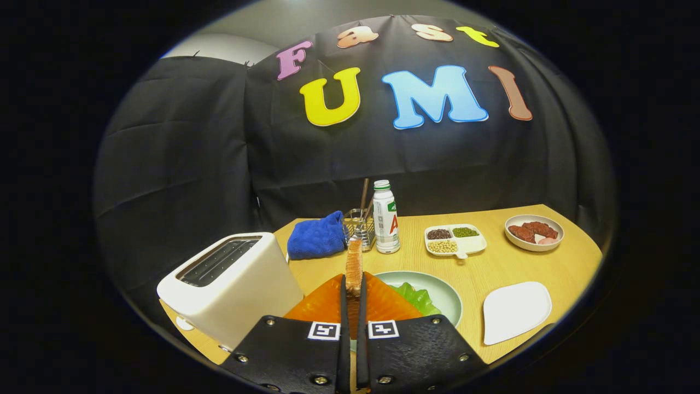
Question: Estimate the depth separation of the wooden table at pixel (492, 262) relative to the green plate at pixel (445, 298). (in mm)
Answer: 66 mm, approximately.

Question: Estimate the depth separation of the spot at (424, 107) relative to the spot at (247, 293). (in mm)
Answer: 369 mm, approximately.

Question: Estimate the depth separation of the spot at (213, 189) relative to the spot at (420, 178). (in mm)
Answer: 104 mm, approximately.

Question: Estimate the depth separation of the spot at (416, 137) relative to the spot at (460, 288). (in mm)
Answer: 310 mm, approximately.

